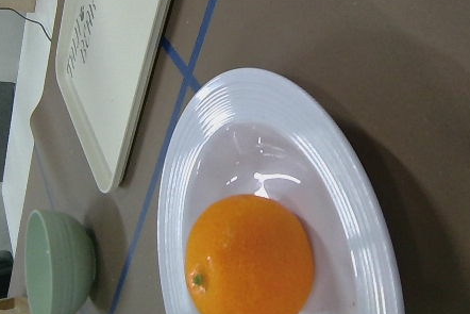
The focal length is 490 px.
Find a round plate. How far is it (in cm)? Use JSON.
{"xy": [252, 134], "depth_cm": 26.2}
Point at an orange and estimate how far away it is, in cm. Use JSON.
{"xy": [250, 266], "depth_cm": 21.9}
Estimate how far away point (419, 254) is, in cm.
20.6
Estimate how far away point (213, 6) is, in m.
0.345
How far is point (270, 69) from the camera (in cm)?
29.0
